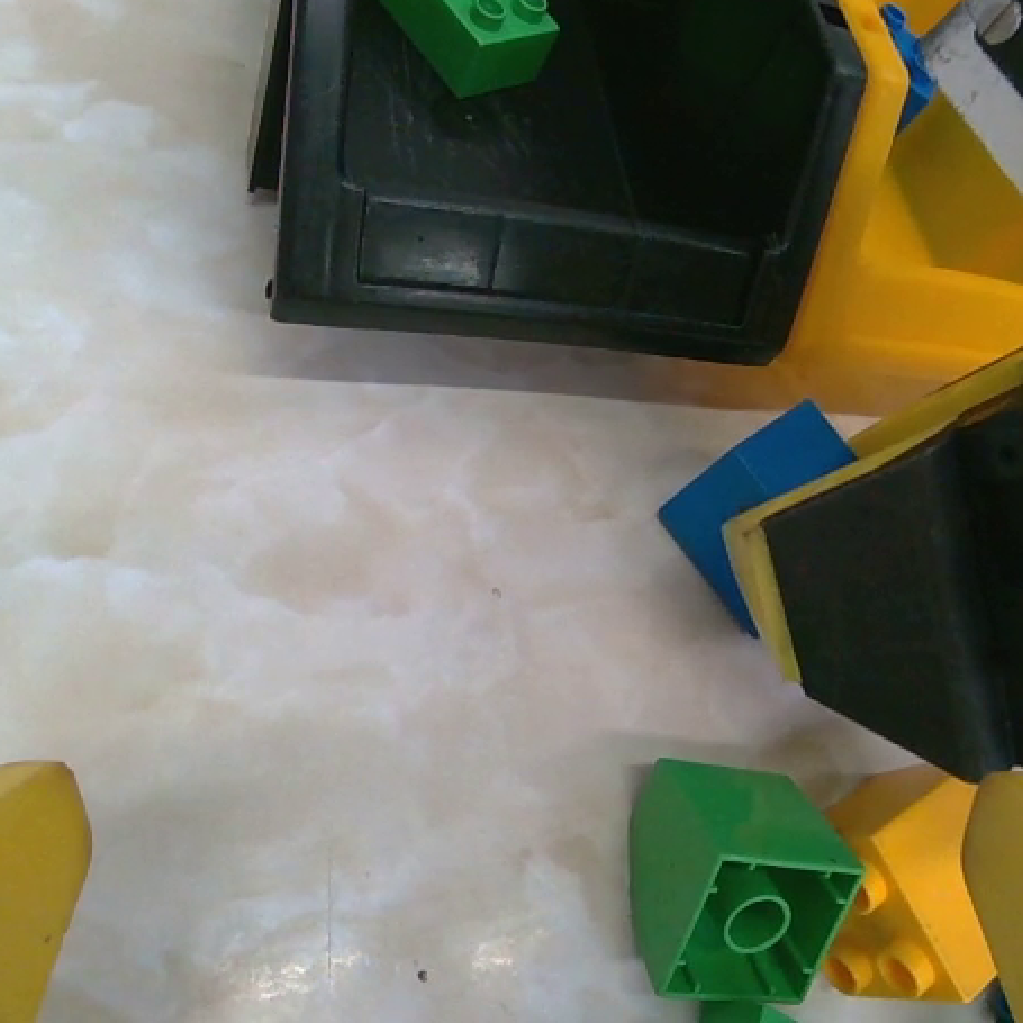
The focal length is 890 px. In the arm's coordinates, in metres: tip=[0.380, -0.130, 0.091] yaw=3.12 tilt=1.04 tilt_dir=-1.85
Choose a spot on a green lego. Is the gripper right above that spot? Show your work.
Green lego: pixel (736, 877)
Spot straight below the gripper: (346, 886)
Offset right in the image ≈ 0.067 m
Offset up in the image ≈ 0.002 m
Image right, in the arm's axes = (cos(yaw), sin(yaw)) = (cos(3.12), sin(3.12)) = (-1.000, 0.022)
Image up, in the arm's axes = (-sin(yaw), cos(yaw)) = (-0.022, -1.000)
Move = offset right × image right + offset up × image up = 0.067 × (-1.000, 0.022) + 0.002 × (-0.022, -1.000) = (-0.067, -0.001) m
Goal = tip + move = (0.380, -0.130) + (-0.067, -0.001) = (0.313, -0.131) m
Distance to move = √((-0.067)² + (-0.001)²) = 0.067 m
Lined up (within 0.02 m)? 0.067 ≥ 0.02, so no
